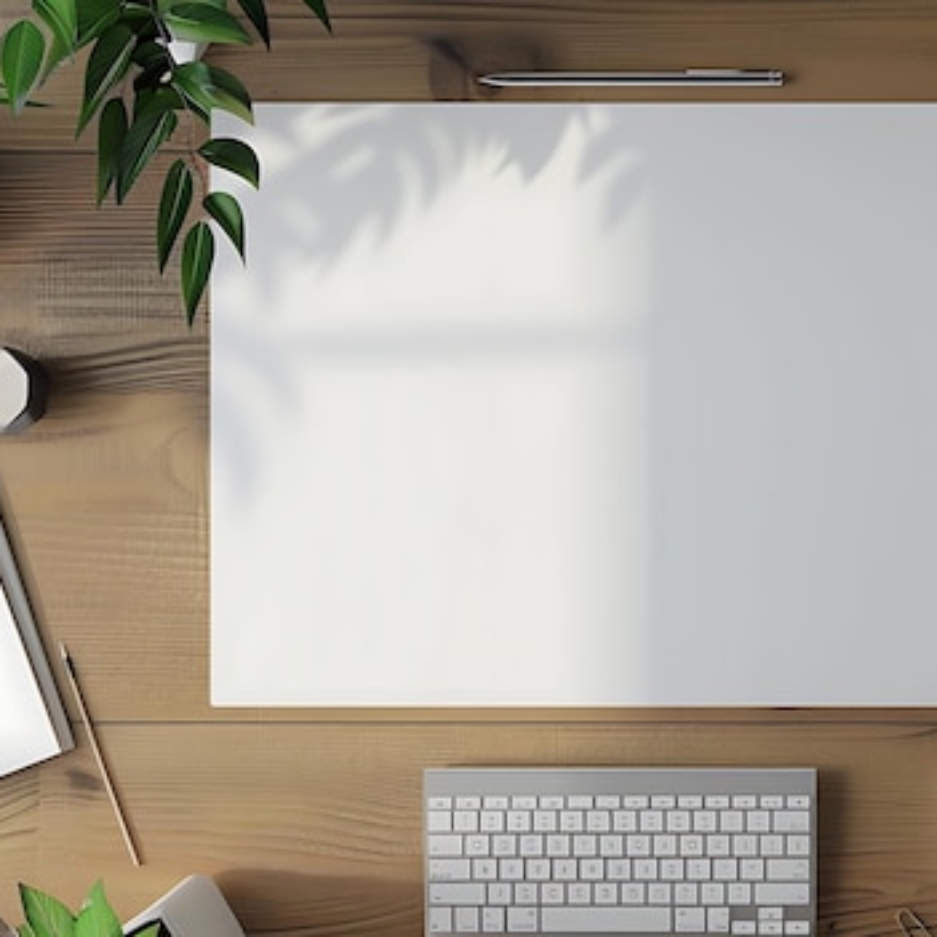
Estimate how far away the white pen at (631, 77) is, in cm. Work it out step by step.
Edges: (477, 77), (788, 77)
Physical size across the line of sight ≈ 21.1 cm
Size in the image = 788 - 477 = 311 px
Focal length ≈ 1410 px
Depth = focal length * physical size / size in the image = 1410 * 21.1 / 311 = 95.7 cm
